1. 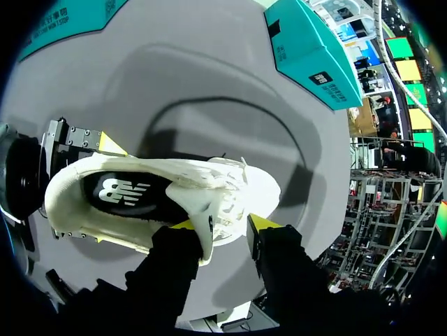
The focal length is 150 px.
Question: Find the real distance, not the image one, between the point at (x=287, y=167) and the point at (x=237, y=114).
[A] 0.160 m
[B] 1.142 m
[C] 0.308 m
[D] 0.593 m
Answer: [A]

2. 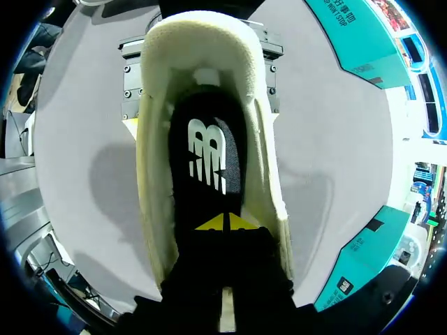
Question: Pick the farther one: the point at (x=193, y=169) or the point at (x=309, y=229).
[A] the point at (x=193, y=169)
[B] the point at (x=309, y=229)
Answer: [B]

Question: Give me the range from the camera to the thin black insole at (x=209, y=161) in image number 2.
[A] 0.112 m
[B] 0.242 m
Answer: [A]

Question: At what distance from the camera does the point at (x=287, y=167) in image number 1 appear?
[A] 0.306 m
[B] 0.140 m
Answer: [A]

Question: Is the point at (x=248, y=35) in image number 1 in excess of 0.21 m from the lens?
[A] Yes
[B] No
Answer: [A]

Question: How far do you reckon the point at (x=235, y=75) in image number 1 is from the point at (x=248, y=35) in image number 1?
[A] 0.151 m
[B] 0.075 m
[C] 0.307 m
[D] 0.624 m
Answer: [A]

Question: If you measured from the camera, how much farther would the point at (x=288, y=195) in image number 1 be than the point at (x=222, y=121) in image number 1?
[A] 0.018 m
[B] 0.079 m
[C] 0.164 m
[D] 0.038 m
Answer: [B]

